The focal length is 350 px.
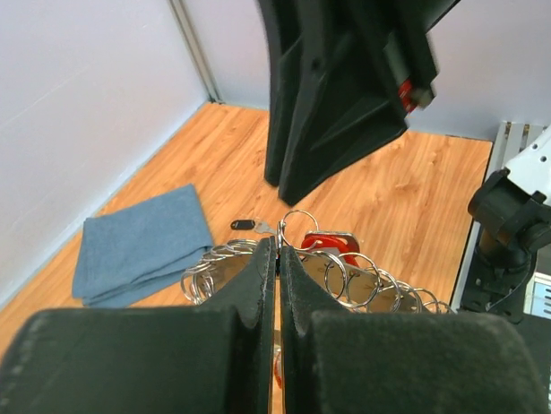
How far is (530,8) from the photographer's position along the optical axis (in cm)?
52.4

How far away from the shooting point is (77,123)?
28.11 inches

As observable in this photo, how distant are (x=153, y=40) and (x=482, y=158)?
0.750 metres

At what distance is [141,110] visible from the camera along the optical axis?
2.740 ft

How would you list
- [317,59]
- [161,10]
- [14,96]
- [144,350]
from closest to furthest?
[144,350] → [317,59] → [14,96] → [161,10]

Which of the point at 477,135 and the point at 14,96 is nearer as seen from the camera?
the point at 14,96

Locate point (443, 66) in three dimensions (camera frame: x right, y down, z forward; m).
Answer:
(0.315, -0.263, 0.648)

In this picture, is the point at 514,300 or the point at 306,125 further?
the point at 514,300

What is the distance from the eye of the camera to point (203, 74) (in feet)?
3.143

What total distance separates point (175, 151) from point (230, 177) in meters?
0.198

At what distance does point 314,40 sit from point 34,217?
2.411ft

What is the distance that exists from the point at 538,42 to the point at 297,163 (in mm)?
601

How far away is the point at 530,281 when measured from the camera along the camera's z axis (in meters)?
0.466

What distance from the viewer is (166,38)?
0.844 m

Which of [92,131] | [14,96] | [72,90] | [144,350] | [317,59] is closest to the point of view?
[144,350]

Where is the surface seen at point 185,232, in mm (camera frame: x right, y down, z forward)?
(-165, 47, 646)

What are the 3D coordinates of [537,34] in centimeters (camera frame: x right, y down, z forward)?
(41.6, -27.4, 54.5)

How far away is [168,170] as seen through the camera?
812 mm

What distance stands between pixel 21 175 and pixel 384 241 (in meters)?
0.664

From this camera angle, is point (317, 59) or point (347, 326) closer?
point (347, 326)

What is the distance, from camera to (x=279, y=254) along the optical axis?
0.418 ft

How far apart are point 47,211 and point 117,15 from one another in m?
0.432

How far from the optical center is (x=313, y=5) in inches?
5.34
